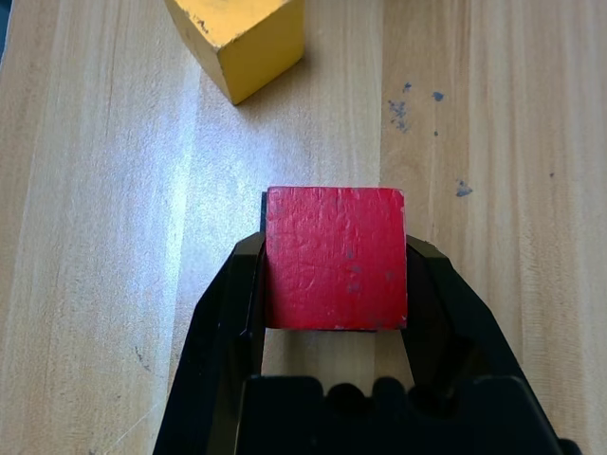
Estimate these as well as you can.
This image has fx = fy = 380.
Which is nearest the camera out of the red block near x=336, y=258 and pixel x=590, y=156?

The red block near x=336, y=258

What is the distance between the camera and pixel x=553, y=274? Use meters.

0.155 m

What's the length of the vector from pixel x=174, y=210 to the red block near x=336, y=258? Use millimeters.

82 mm

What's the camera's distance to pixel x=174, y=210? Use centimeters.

16.0 cm

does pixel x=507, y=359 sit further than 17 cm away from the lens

No

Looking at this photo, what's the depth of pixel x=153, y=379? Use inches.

5.8 in

